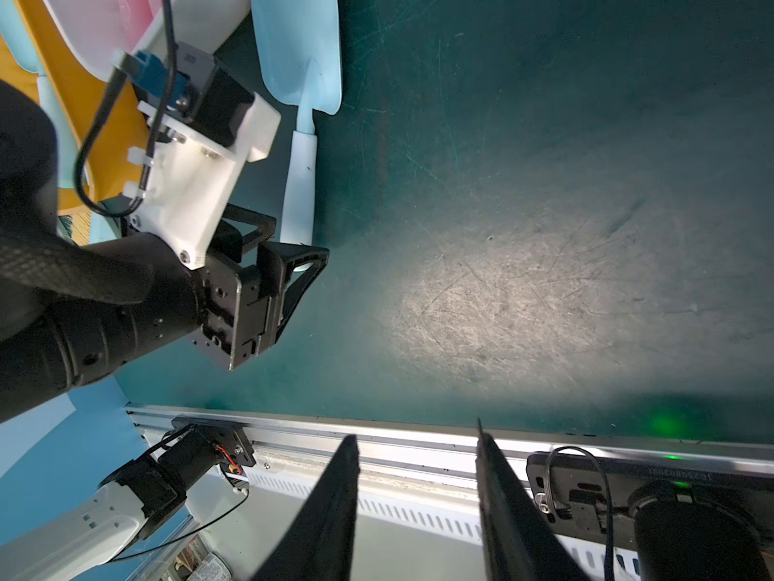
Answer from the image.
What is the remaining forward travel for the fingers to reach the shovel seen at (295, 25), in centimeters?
19.7
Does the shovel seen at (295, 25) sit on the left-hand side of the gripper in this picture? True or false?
True
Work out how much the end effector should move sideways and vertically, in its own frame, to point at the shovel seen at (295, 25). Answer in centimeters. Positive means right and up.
[-7.7, 13.0]
